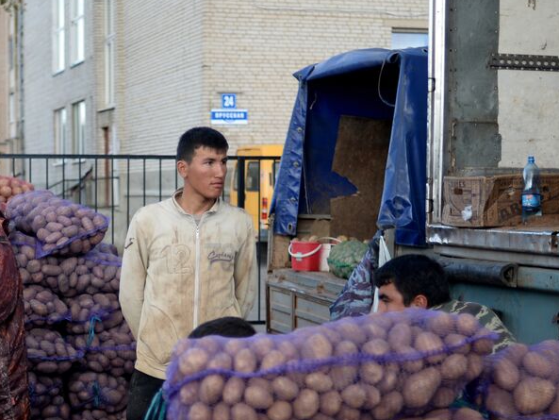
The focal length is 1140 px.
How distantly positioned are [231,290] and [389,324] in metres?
2.38

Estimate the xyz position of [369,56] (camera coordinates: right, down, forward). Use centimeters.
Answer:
(60, -103, 785)

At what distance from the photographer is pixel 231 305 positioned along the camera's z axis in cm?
561

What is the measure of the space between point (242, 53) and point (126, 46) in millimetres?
5160

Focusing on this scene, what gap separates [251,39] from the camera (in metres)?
23.9

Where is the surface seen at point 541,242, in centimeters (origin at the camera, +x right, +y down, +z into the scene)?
(115, 15, 520)

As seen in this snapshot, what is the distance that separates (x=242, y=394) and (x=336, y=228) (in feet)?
18.5

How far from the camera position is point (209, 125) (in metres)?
24.1

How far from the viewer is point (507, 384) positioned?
10.9 feet

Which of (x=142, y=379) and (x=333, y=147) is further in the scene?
(x=333, y=147)

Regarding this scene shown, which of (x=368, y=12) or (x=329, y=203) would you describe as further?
(x=368, y=12)

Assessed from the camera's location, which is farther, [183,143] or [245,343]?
[183,143]

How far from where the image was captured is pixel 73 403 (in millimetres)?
7567

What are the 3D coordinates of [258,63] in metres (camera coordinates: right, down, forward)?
(-0.44, -3.02, 23.88)

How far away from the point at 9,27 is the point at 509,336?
40250mm

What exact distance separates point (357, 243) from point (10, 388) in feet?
8.90

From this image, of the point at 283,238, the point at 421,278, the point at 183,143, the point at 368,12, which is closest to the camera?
the point at 421,278

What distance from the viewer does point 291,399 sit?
3.06m

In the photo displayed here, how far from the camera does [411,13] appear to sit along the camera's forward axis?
2499 centimetres

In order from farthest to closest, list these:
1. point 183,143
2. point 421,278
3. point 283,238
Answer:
point 283,238 → point 183,143 → point 421,278

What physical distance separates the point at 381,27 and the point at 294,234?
55.2 feet

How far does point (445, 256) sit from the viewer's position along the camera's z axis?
6018mm

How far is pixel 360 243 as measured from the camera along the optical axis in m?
7.76
